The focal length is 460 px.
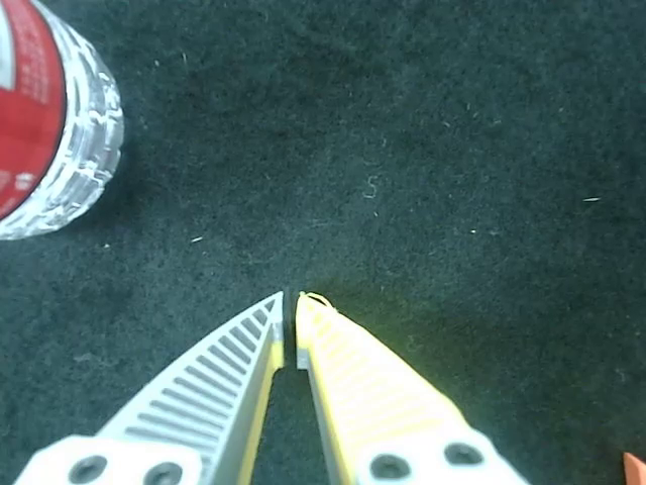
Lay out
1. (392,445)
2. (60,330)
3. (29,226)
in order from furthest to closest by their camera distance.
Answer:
1. (60,330)
2. (29,226)
3. (392,445)

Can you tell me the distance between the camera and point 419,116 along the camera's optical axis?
5.16 inches

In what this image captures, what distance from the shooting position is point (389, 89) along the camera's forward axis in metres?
0.13

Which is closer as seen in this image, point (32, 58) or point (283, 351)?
point (32, 58)

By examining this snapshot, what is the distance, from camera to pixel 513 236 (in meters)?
0.13

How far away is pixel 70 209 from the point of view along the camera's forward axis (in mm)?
120

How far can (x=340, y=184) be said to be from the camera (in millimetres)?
132

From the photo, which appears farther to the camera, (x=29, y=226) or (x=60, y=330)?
(x=60, y=330)

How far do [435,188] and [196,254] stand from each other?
7.1 centimetres

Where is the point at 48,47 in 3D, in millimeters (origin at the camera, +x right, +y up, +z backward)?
(-53, 38, -93)

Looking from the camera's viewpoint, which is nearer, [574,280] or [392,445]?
[392,445]

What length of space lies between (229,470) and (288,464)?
6.2 centimetres

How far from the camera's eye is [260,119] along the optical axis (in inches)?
5.16

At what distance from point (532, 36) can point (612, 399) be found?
10.7 cm

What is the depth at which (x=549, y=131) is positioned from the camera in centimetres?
13.1

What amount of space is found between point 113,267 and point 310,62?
0.08 meters

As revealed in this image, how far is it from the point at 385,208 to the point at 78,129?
0.08m

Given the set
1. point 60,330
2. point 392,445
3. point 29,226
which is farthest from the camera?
point 60,330

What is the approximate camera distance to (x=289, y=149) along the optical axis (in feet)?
0.43

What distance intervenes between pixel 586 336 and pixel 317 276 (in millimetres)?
80

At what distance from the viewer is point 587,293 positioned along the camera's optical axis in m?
0.13

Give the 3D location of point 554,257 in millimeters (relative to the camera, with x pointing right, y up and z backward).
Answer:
(70, -6, -133)

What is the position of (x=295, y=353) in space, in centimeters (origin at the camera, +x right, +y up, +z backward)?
(-0.5, -3.3, -13.1)
